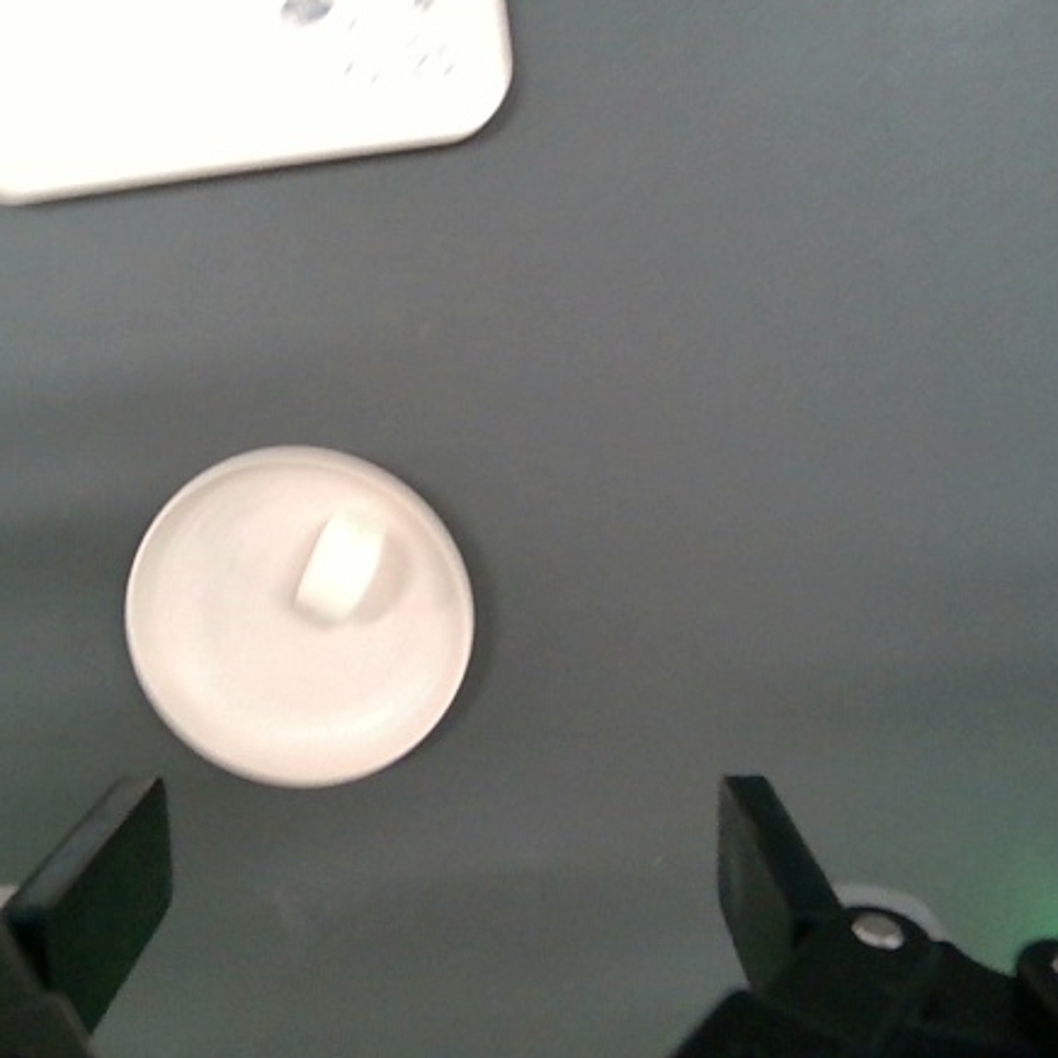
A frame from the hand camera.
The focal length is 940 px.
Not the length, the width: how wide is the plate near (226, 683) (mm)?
197
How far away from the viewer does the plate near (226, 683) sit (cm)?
55.8
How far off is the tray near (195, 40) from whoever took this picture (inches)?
19.9
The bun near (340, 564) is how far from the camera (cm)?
50.6
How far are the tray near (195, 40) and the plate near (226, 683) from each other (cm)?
36.3
